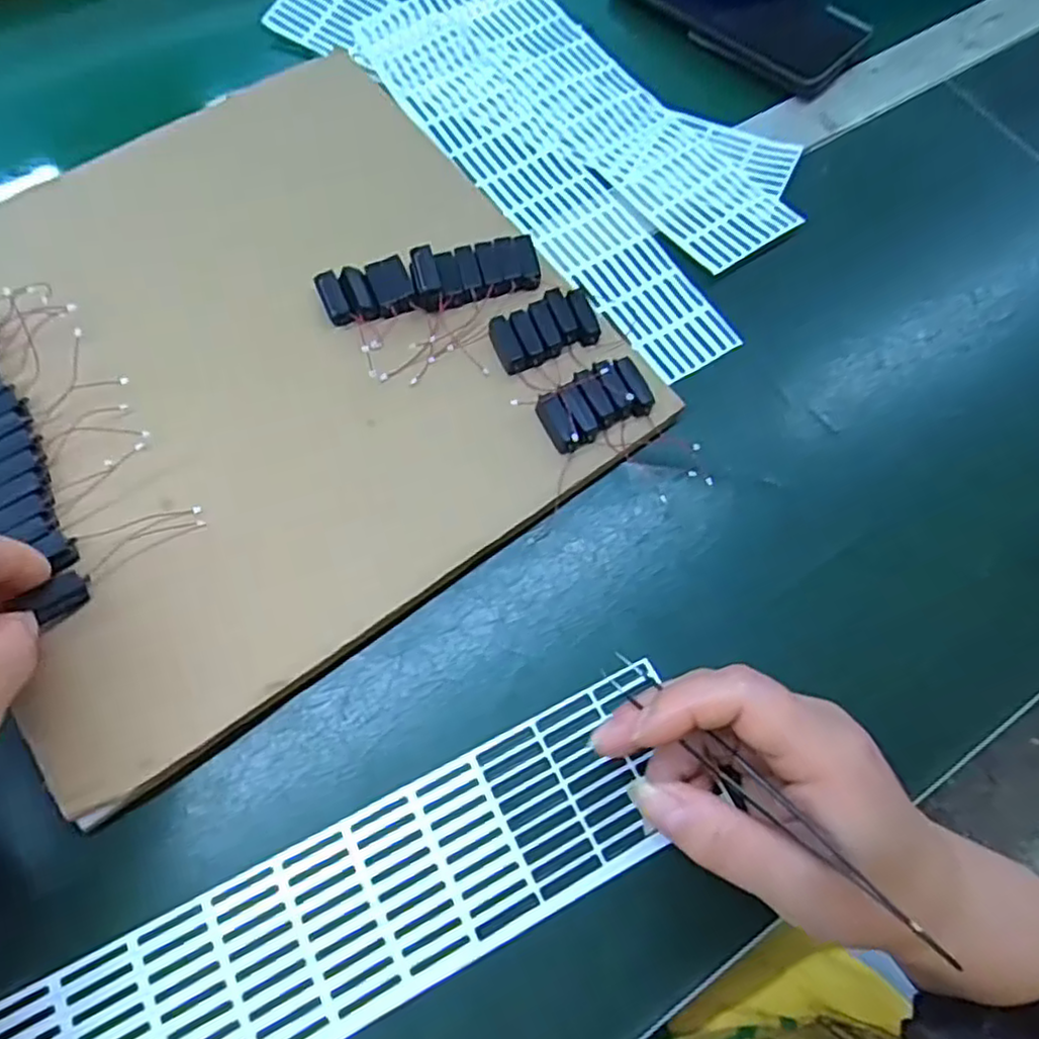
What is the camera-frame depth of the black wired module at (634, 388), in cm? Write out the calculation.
Edge pixels: (623, 357), (648, 414)
Real size across the line of sight ≈ 3.0 cm
Apparent size = √((648 - 623)² + (414 - 357)²) = 62 px
Focal length ≈ 710 px
Distance from the camera = focal length × real size / apparent size = 710 × 3.0 / 62 = 34.4 cm
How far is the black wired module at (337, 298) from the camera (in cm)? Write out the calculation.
Edge pixels: (321, 273), (345, 326)
Real size across the line of sight ≈ 2.9 cm
Apparent size = √((345 - 321)² + (326 - 273)²) = 58 px
Distance from the camera = focal length × real size / apparent size = 710 × 2.9 / 58 = 35.5 cm
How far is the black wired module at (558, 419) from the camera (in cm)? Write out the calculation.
Edge pixels: (543, 395), (573, 452)
Real size across the line of sight ≈ 3.0 cm
Apparent size = √((573 - 543)² + (452 - 395)²) = 64 px
Distance from the camera = focal length × real size / apparent size = 710 × 3.0 / 64 = 33.3 cm
